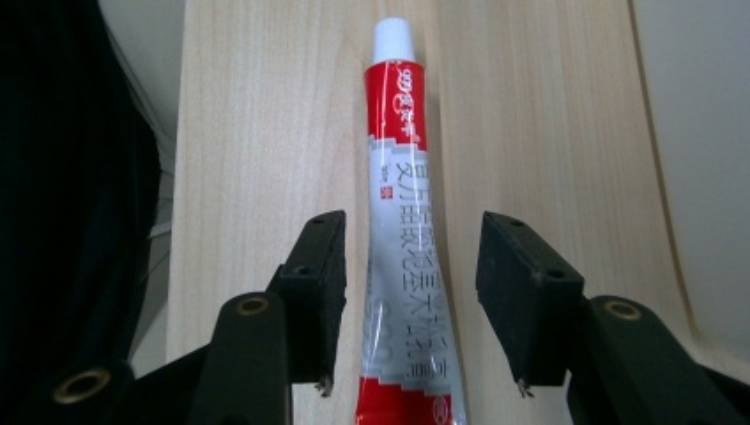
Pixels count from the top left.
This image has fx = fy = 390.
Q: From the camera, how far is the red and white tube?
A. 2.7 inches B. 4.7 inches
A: B
